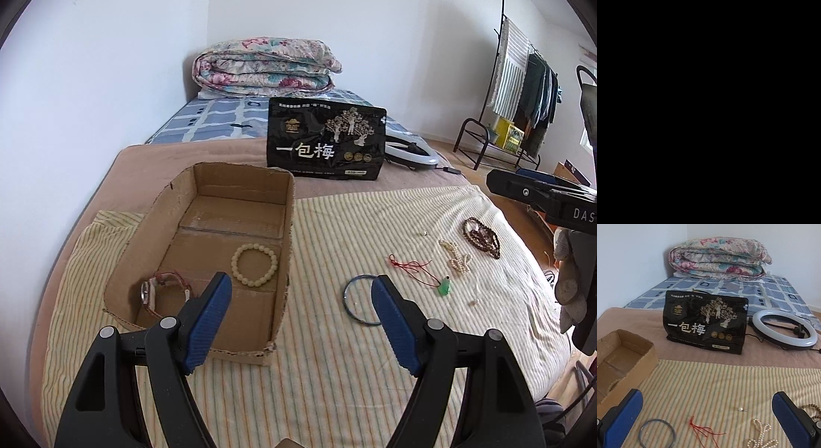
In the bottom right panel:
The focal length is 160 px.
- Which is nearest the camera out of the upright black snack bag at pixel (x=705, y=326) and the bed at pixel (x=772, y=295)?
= upright black snack bag
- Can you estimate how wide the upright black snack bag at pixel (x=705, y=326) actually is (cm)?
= 15.5
